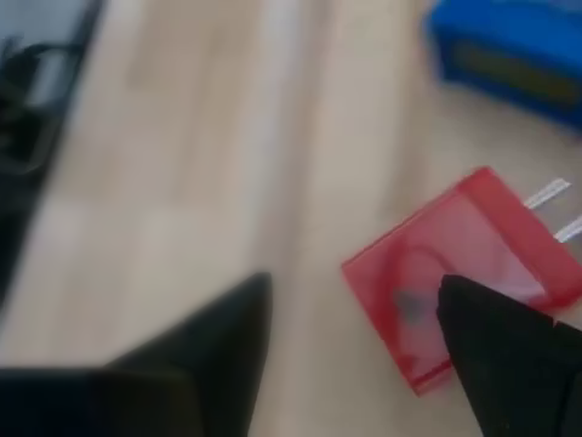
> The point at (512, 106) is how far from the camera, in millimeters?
117mm
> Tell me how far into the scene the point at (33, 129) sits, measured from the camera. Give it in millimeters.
200mm
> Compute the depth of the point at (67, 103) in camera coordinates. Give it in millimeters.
195mm
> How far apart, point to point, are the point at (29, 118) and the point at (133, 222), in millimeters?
93mm
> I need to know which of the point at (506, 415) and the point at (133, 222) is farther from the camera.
the point at (133, 222)
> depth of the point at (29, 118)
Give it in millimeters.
203mm
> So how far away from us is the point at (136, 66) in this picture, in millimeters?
183mm
